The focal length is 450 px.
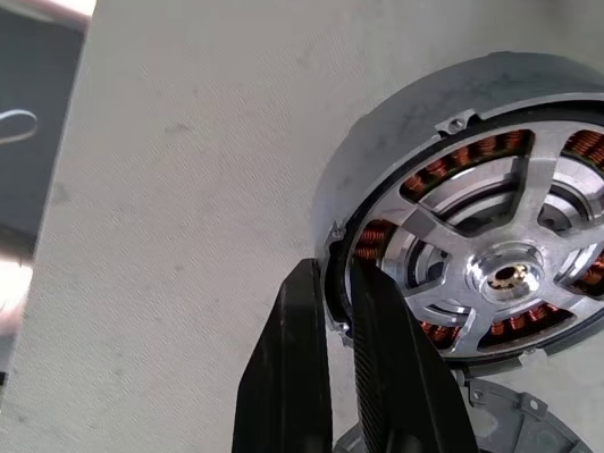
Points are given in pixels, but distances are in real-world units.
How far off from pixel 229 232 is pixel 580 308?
0.10 metres

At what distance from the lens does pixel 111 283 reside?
0.498ft

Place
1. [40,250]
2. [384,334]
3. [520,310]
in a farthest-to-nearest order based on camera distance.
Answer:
1. [40,250]
2. [520,310]
3. [384,334]

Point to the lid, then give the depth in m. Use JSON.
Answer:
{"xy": [519, 441], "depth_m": 0.113}

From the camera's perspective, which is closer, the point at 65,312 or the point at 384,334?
the point at 384,334

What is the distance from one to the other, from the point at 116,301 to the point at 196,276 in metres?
0.03

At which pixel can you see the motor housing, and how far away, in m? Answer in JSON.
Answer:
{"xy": [474, 151], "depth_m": 0.085}

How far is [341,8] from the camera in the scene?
0.521 feet

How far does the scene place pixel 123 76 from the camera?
152 mm

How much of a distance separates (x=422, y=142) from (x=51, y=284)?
13.3 centimetres

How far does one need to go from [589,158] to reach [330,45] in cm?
9.9

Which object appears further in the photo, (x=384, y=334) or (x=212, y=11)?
(x=212, y=11)

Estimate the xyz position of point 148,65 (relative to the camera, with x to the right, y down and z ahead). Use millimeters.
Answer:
(-54, -57, 153)

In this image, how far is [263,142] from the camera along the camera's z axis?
0.16 meters

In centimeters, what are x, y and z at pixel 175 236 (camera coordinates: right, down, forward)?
(-4.4, 0.3, 15.4)

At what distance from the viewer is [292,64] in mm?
158

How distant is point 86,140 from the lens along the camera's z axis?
0.495 feet

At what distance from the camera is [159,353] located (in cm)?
15.3

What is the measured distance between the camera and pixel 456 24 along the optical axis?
16.2 cm
